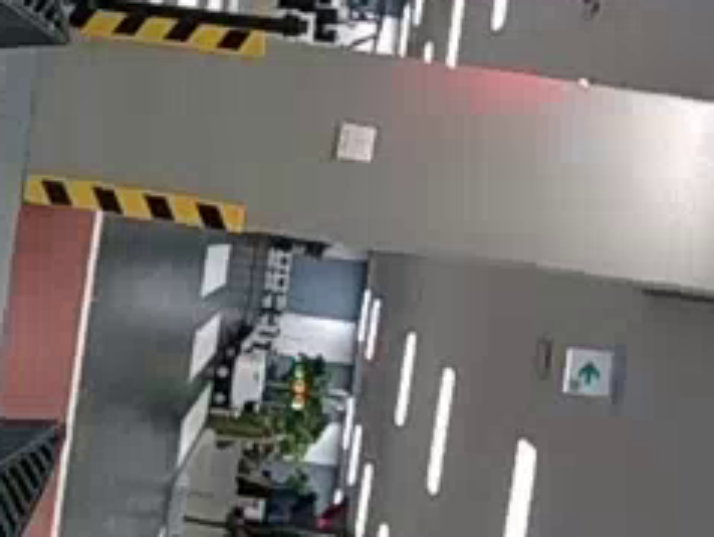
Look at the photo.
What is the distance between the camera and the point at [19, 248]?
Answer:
Close to 2.839 metres.
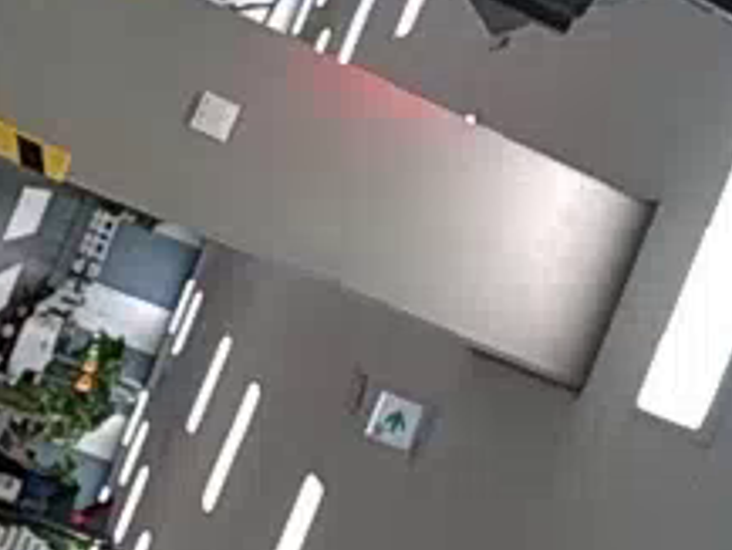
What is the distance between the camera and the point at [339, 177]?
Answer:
Close to 2.325 metres.
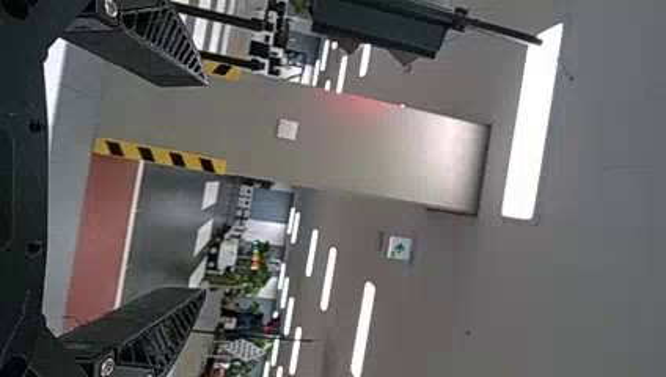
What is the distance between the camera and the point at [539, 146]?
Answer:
Close to 2.045 metres.
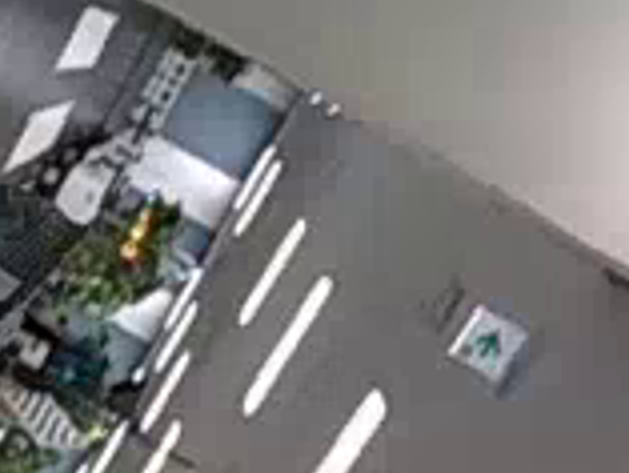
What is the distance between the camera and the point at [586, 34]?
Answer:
Close to 2.257 metres.
